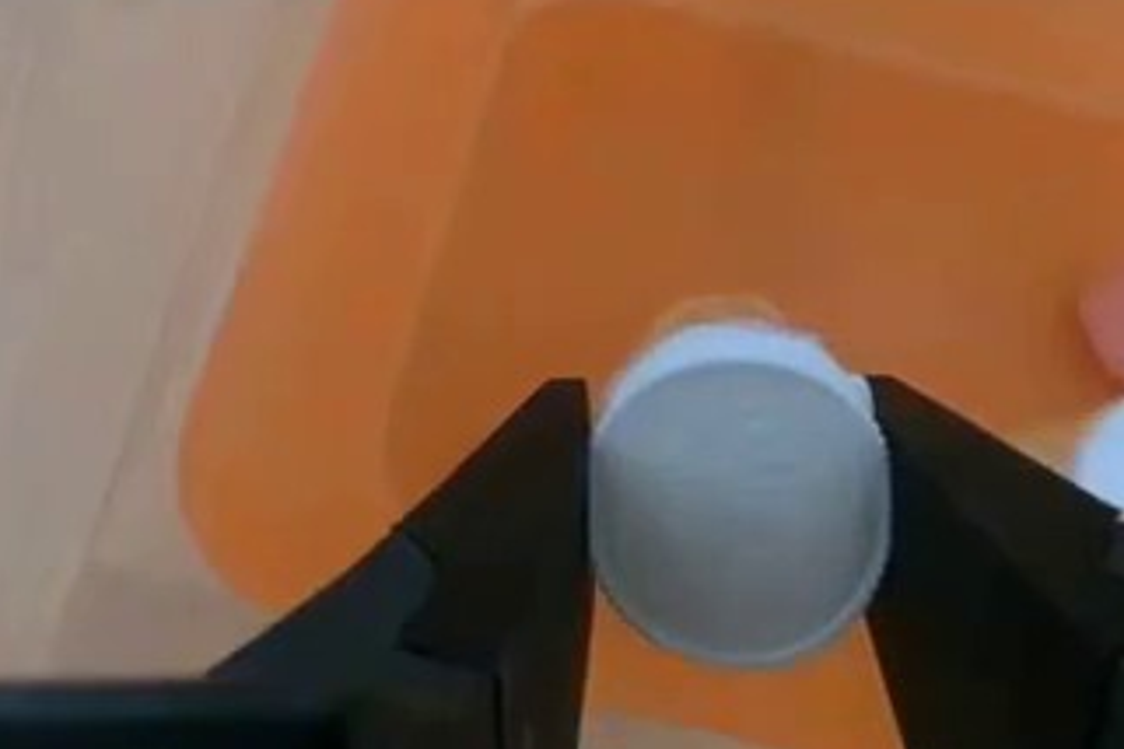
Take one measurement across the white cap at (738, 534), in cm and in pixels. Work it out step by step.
Real size ≈ 2.7 cm
Edges: (738, 323), (738, 666)
Apparent size = 666 - 323 = 343 px
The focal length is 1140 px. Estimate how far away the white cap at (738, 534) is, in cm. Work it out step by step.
Distance from the camera = focal length × real size / apparent size = 1140 × 2.7 / 343 = 9.0 cm
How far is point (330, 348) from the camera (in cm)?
20.3
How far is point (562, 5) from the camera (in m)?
0.219
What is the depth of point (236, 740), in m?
0.034
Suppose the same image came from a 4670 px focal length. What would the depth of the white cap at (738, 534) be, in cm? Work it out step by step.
Distance from the camera = focal length × real size / apparent size = 4670 × 2.7 / 343 = 36.8 cm
